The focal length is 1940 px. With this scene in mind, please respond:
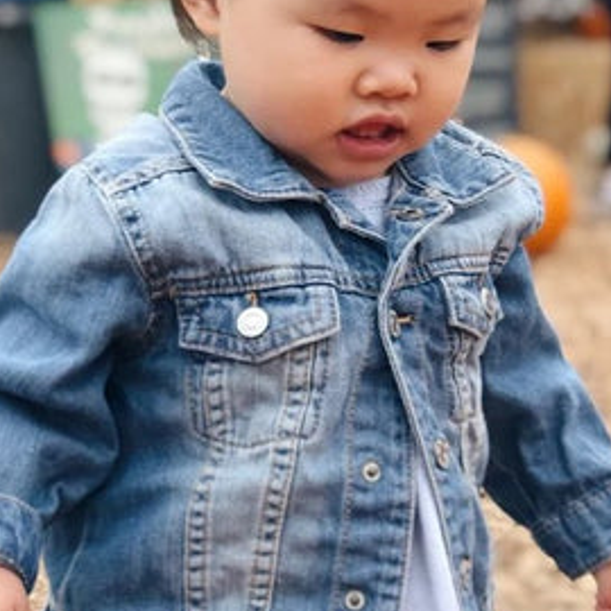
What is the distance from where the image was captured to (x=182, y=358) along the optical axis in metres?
1.45

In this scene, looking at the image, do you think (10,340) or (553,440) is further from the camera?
(553,440)

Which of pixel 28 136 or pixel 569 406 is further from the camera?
pixel 28 136

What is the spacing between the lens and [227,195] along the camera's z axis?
145 centimetres

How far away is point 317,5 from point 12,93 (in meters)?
4.71

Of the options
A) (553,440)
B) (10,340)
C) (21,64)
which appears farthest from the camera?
(21,64)

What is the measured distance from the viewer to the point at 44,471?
4.62 feet

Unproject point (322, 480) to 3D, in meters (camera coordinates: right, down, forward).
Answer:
(0.01, 0.13, 1.45)

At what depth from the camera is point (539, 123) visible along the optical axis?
8.60 meters

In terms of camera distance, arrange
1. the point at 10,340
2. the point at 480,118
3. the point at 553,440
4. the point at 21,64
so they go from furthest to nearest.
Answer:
the point at 480,118
the point at 21,64
the point at 553,440
the point at 10,340

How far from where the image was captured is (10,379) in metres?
1.40

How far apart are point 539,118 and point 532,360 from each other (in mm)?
7015

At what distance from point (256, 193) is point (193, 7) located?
175 millimetres

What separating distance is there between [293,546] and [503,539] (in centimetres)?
181

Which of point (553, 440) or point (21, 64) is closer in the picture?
point (553, 440)

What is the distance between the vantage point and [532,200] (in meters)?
1.63

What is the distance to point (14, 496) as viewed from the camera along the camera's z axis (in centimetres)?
139

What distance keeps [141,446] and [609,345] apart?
10.5 ft

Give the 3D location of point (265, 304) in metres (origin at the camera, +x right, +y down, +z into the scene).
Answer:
(-0.03, 0.00, 1.44)

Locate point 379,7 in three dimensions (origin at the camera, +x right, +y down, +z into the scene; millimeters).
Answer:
(53, -215, 1393)

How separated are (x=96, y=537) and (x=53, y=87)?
4.46 metres

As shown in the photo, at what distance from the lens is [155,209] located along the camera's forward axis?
4.68 ft

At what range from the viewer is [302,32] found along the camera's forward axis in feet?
4.64
